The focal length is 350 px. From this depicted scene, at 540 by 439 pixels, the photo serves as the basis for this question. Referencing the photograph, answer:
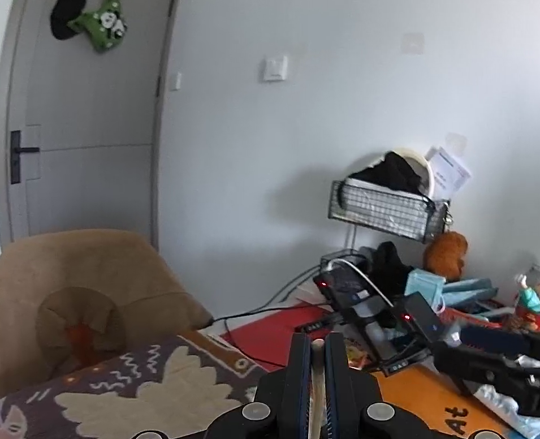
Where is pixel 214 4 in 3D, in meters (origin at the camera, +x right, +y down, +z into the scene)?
(-0.275, -0.962, 1.334)

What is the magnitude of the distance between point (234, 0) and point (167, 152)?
80.6 centimetres

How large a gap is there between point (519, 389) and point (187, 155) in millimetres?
1553

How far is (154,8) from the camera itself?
58.52 inches

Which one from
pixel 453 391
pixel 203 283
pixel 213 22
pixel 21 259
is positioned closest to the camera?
pixel 453 391

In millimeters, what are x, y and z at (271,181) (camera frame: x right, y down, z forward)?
(5, -127, 1179)

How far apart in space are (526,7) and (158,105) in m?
1.636

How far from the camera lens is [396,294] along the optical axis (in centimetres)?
68.8

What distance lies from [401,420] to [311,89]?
3.459ft

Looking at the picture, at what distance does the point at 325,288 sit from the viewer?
0.613 metres

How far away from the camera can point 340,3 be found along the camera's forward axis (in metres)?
0.903

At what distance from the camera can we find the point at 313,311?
30.36 inches

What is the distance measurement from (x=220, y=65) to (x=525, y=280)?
1295mm

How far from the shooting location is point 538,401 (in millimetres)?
122

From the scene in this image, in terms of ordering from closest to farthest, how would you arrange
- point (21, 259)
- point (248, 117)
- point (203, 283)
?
point (21, 259), point (248, 117), point (203, 283)

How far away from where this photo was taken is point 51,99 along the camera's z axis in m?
1.286

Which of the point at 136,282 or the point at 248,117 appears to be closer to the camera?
the point at 136,282

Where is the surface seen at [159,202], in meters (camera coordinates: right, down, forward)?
(-0.590, -0.096, 1.800)

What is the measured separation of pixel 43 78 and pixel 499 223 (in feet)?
5.778

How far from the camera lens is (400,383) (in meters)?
0.524

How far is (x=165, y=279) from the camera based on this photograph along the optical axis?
707 mm

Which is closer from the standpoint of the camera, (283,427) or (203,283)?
(283,427)
